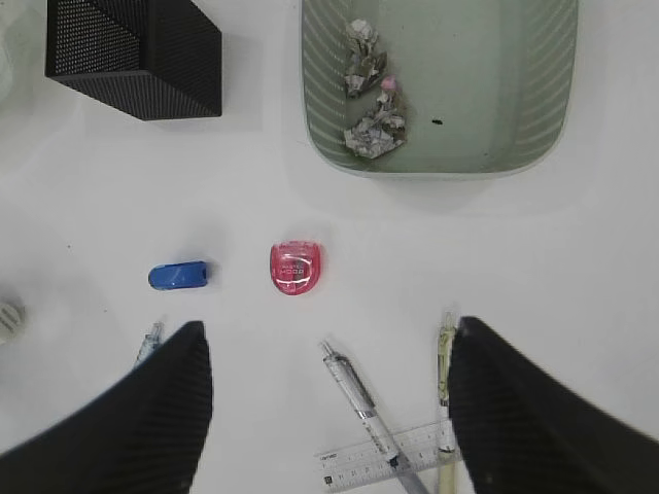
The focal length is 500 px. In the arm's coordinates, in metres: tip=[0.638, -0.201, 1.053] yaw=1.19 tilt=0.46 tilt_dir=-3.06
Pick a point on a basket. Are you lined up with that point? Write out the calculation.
Basket: pixel (543, 103)
Where the gripper would land: (396, 254)
Offset right in the picture ~ 0.094 m
Offset up in the picture ~ 0.100 m
Picture right, in the arm's axes = (cos(yaw), sin(yaw)) = (cos(1.19), sin(1.19)) = (0.372, 0.928)
Picture up, in the arm's axes = (-sin(yaw), cos(yaw)) = (-0.928, 0.372)
Move = offset right * picture right + offset up * picture up = 0.094 * (0.372, 0.928) + 0.100 * (-0.928, 0.372) = (-0.058, 0.124) m
Target = tip + move = (0.638, -0.201) + (-0.058, 0.124) = (0.580, -0.077) m
Distance to move = sqrt((-0.058)**2 + 0.124**2) = 0.137 m
Lined up (within 0.02 m)? 0.137 >= 0.02, so no
